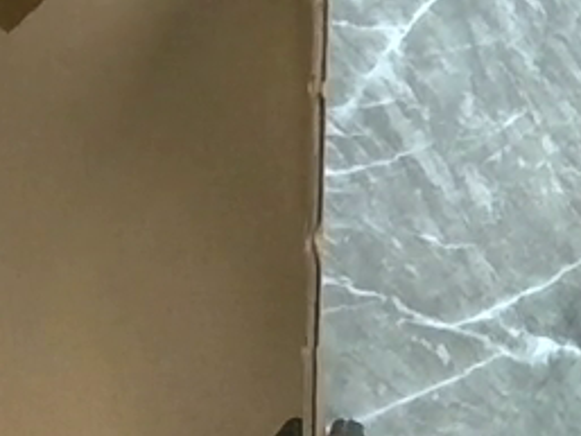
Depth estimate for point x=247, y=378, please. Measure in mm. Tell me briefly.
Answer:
The z-distance from the camera to point x=247, y=378 is 155 millimeters.
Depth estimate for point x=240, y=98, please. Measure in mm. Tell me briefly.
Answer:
The z-distance from the camera to point x=240, y=98 is 157 millimeters.
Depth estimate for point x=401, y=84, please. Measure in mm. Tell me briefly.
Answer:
The z-distance from the camera to point x=401, y=84 is 390 millimeters.
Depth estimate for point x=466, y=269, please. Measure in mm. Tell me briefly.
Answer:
The z-distance from the camera to point x=466, y=269 is 388 millimeters.
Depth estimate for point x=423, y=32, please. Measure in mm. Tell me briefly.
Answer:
The z-distance from the camera to point x=423, y=32 is 400 millimeters.
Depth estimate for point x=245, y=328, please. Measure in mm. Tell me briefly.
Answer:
The z-distance from the camera to point x=245, y=328 is 156 millimeters.
